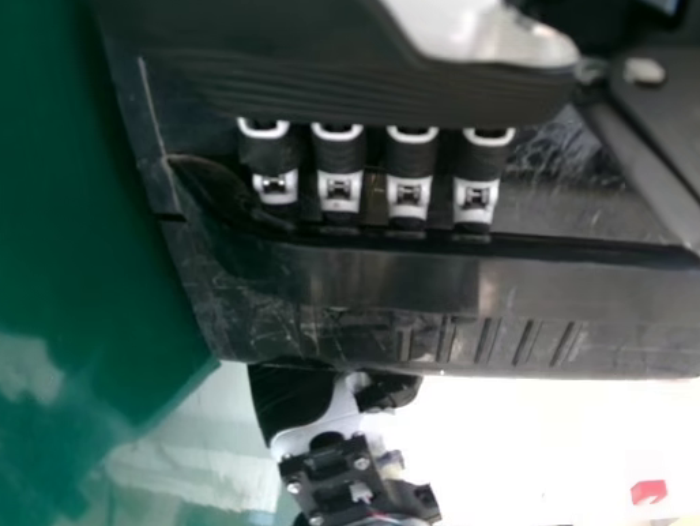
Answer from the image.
### If you measured from the camera, would the point at (98,68) or the point at (387,443) be closer?
The point at (98,68) is closer.

### Need depth of the point at (222,292) from the camera.
20.9 centimeters or so.

### Does the point at (132,166) appear deeper in the image than the point at (383,507)? Write 1 for yes and 0 for no.
0

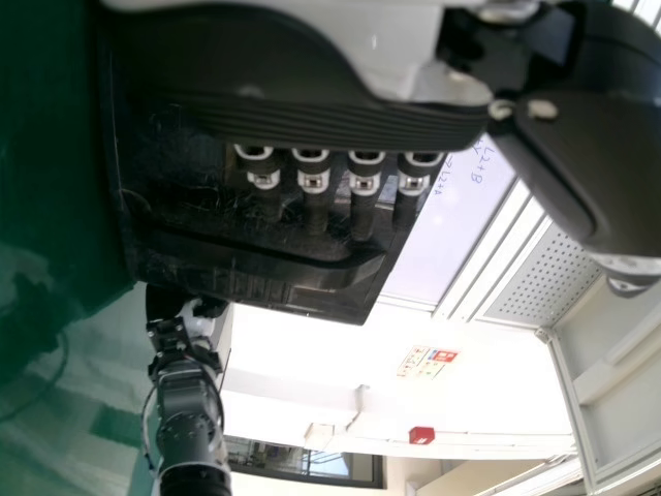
### If you measured from the camera, would the oven located at (186,222) or the point at (360,312) be closer?
The oven located at (186,222) is closer.

### Need depth of the handle located at (279,266) from the camera.
30.4 centimeters or so.

### Does the point at (405,366) appear deeper in the image than the point at (246,211)? Write 1 for yes and 0 for no.
1

